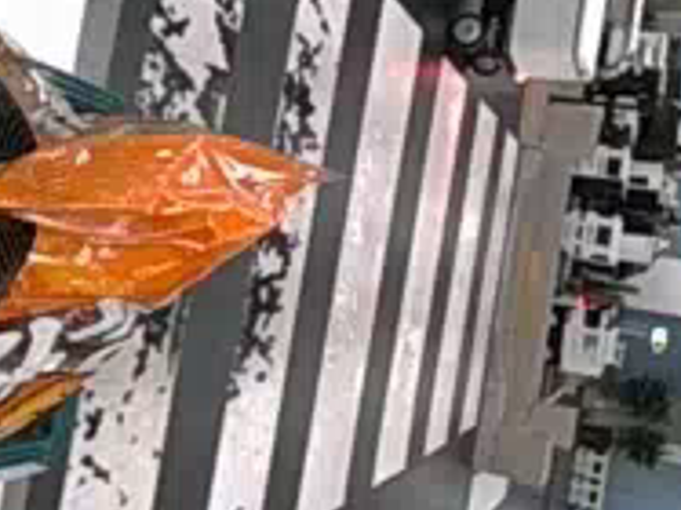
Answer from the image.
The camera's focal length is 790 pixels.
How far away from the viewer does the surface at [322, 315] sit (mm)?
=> 3120 mm
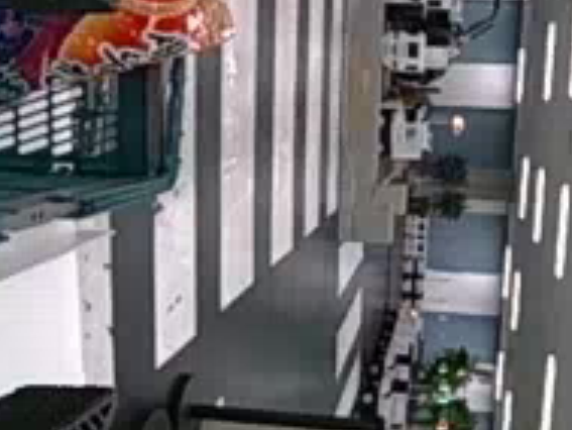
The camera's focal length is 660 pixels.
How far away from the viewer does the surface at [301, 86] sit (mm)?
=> 4673 mm
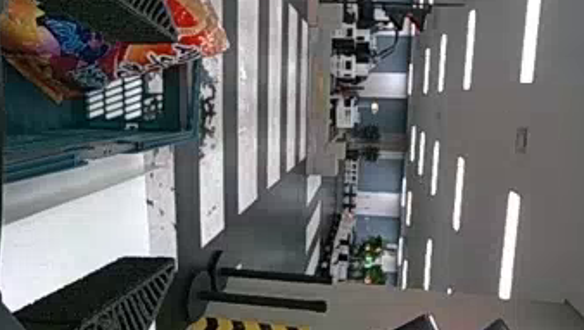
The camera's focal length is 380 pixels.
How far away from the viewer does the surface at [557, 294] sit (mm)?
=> 2920 mm
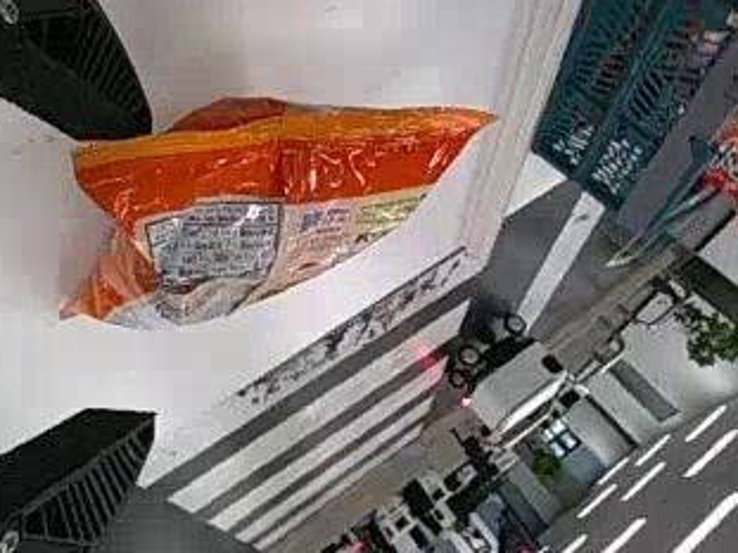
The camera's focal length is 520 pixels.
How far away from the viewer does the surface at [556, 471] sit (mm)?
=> 13952 mm
